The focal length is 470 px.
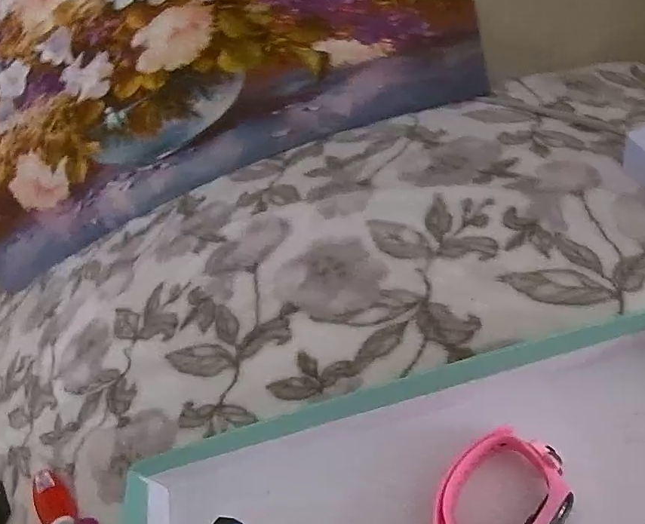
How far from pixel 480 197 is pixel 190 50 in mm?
276

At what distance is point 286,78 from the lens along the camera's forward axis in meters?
0.385

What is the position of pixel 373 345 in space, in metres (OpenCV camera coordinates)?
(0.027, 0.044, 0.239)

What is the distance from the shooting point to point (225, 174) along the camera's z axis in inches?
17.18

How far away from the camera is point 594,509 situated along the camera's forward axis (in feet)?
0.459

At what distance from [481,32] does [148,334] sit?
401mm

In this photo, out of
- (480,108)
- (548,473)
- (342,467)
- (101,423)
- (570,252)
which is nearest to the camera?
(548,473)

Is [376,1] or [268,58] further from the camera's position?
[268,58]

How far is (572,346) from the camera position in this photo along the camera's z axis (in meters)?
0.172

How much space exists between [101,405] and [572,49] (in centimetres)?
54.0

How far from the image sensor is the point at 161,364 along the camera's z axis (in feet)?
0.965

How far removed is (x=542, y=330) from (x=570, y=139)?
0.181 metres

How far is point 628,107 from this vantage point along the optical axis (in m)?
0.322

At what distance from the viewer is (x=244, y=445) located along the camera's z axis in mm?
204

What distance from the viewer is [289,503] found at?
19.3 centimetres

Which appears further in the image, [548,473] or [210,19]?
[210,19]

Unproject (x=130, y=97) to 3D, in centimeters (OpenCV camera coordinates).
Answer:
(-18.3, -16.0, 38.9)

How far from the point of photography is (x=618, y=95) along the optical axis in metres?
0.339

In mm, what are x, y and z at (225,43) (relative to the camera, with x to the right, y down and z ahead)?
(-92, -191, 366)

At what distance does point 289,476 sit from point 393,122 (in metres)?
0.305

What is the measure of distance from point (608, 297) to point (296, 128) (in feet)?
0.980

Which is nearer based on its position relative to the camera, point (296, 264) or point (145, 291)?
point (296, 264)

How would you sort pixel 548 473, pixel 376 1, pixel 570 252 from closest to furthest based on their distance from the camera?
pixel 548 473, pixel 570 252, pixel 376 1
